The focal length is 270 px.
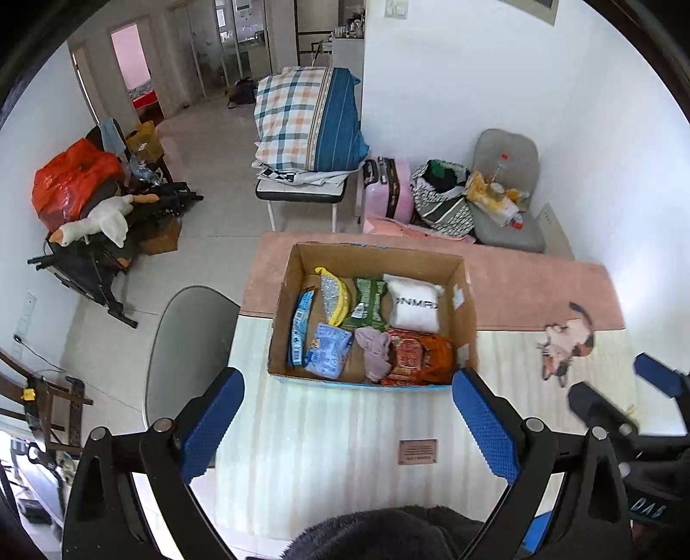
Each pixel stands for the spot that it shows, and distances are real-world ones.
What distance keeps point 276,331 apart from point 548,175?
151.0 cm

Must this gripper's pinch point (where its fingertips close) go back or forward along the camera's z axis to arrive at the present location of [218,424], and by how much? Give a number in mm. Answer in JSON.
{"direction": "back", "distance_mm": 46}

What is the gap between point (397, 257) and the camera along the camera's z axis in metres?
0.532

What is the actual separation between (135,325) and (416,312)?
171.2 cm

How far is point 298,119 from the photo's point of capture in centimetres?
103.5

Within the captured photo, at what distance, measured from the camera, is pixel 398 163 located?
1.230m

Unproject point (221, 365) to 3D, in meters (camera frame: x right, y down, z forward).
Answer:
(-0.290, 0.168, 0.546)

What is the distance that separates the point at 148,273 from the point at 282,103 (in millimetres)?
1441

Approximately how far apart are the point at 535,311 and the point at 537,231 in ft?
2.781

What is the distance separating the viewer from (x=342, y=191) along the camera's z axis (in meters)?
1.210

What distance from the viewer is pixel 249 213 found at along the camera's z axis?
173.4cm

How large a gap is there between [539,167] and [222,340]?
1.665 meters

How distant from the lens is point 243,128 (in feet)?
7.954

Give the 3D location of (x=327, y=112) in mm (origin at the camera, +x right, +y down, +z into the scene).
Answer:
(-88, -847, 1034)

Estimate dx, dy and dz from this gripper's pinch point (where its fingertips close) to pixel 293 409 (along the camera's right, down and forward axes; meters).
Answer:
(-0.104, 0.192, 0.341)

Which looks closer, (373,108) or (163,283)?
(373,108)

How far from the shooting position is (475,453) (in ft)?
1.395

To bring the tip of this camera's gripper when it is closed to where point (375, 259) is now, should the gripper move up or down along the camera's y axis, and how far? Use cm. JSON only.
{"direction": "up", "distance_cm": 10.3}

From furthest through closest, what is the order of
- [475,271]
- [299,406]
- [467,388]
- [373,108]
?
[373,108], [475,271], [299,406], [467,388]

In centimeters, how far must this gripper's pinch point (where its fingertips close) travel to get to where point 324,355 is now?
35.5

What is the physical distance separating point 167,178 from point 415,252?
222.4cm

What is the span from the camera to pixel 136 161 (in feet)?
4.501

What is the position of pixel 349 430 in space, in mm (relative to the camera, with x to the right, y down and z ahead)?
(6, 262, 457)

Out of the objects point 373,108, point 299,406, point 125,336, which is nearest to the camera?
point 299,406

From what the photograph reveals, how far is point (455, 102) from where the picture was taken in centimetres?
93.0

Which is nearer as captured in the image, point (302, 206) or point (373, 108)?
point (373, 108)

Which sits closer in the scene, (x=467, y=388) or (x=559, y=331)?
(x=467, y=388)
